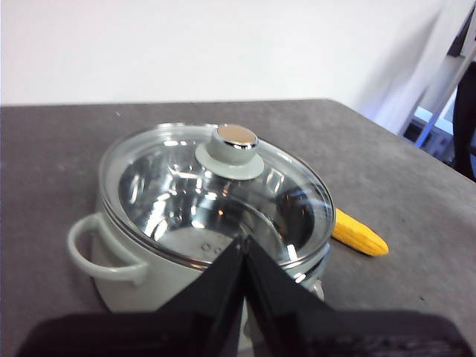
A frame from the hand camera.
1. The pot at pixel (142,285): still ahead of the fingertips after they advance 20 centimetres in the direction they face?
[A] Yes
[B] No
[B]
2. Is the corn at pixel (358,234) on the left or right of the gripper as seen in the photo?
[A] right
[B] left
[A]
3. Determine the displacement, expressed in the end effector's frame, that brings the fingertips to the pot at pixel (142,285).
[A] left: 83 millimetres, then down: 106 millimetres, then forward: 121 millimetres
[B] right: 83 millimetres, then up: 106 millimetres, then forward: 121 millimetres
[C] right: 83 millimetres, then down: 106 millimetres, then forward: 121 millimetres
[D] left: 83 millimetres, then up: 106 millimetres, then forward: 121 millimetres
[A]
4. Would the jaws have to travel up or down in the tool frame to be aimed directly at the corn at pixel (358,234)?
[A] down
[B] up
[A]
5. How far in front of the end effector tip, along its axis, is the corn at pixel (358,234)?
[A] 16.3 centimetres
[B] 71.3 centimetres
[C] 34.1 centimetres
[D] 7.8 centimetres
[C]
